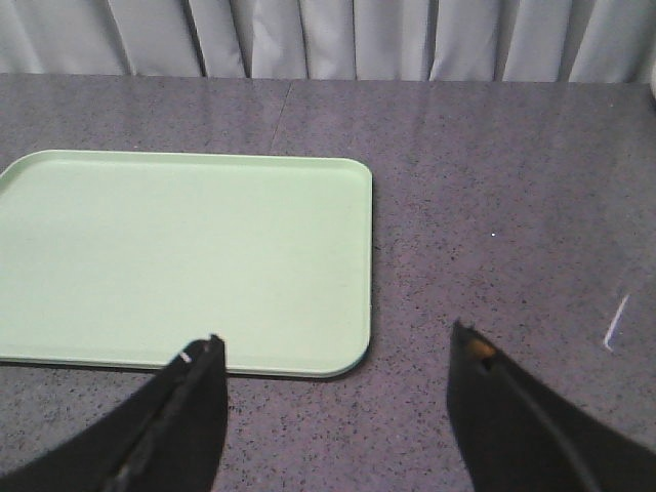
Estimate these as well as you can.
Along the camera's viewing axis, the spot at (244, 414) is 32.4 cm out.
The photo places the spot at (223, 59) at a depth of 71.7 cm.
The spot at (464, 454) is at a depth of 10.6 cm.
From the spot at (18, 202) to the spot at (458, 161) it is 44.8 cm.
